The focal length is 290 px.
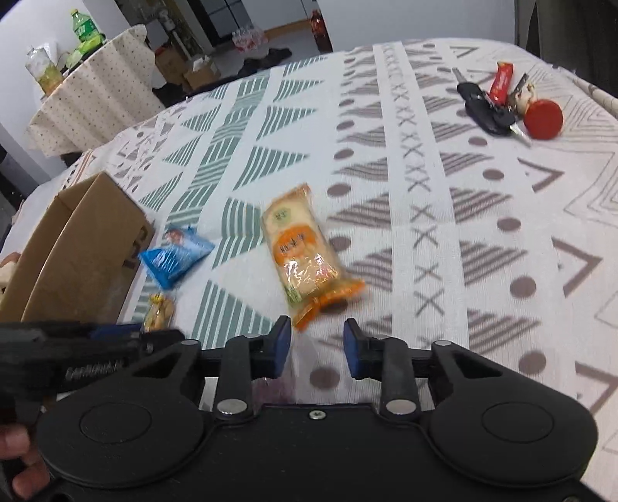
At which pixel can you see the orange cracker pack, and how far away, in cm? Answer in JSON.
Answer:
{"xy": [301, 255], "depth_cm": 18.1}

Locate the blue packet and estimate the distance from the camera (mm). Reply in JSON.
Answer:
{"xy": [176, 253], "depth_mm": 223}

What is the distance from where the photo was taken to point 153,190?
1.164ft

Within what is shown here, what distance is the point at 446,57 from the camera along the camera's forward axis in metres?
0.300

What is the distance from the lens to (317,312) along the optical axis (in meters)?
0.182

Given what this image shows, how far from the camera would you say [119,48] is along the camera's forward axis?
598 millimetres

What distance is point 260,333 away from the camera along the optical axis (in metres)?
0.188

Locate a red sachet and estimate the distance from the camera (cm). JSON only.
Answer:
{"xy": [502, 81], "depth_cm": 22.6}

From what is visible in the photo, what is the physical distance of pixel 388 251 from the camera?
0.192 m

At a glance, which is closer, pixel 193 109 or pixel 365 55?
pixel 365 55

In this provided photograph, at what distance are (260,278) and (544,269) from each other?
20.2 centimetres

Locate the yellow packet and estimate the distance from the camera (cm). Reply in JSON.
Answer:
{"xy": [160, 309], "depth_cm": 20.8}

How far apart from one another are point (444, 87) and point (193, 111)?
42.5cm

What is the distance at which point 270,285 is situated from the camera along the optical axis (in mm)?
207

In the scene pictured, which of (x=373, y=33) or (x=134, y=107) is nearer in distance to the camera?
(x=134, y=107)

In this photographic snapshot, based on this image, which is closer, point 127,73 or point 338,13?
point 127,73

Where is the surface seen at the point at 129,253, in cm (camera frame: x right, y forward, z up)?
(-19.6, 25.5, 0.0)

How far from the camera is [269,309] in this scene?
0.643 ft

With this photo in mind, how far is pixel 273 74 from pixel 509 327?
0.480 m

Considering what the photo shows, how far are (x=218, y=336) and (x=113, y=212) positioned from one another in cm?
17.0

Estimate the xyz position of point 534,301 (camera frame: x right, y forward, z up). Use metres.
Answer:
(0.133, 0.138, -0.029)
